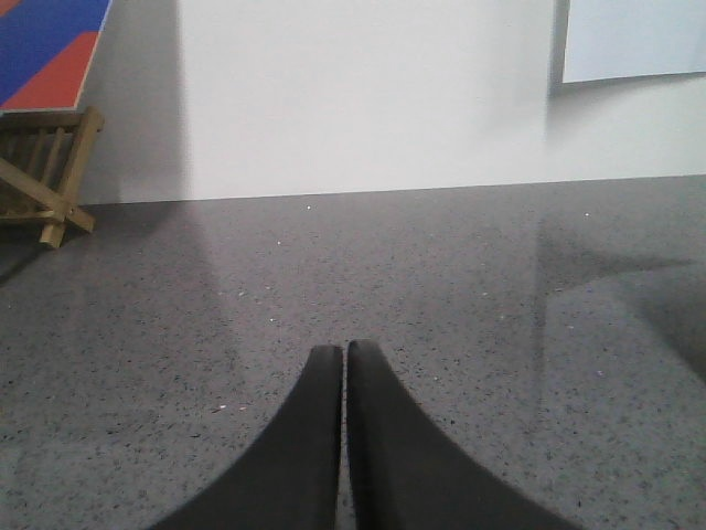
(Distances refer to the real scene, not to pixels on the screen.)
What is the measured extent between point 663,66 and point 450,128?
0.226 m

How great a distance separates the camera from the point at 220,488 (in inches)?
2.62

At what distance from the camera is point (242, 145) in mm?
644

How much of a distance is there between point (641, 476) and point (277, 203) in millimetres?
418

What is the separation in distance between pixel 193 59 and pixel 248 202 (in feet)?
0.589

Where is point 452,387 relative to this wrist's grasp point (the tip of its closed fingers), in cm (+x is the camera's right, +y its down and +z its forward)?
(5.5, 4.7, 16.2)

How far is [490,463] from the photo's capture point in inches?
9.20

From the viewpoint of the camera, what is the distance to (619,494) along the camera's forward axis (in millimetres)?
216

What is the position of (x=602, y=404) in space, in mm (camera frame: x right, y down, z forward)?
(124, 81, 266)

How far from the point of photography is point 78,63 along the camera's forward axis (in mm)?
436

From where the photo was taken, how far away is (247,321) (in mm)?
357

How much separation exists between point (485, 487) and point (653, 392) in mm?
250

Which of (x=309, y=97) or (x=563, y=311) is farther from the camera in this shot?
(x=309, y=97)

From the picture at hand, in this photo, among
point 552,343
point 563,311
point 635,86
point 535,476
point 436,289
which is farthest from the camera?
point 635,86

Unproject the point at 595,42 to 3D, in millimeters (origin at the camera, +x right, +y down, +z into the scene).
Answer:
(250, -196, 553)

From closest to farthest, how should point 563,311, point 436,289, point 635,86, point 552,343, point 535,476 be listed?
point 535,476 → point 552,343 → point 563,311 → point 436,289 → point 635,86

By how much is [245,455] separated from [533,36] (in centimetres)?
60.2

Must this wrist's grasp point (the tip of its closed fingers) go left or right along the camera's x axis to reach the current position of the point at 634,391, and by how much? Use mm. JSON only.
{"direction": "right", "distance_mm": 144}

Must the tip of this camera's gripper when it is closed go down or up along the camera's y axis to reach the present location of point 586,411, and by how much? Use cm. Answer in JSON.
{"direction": "down", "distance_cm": 5.3}

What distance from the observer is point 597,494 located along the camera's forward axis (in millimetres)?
217

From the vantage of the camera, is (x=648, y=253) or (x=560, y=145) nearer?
(x=648, y=253)

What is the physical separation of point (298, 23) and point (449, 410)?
0.465 meters

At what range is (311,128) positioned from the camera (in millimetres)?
632

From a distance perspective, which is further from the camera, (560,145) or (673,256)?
(560,145)

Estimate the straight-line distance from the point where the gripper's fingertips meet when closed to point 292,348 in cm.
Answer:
20.9

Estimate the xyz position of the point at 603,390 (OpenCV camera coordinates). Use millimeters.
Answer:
(130, 77, 276)

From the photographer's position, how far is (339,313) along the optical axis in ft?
1.179
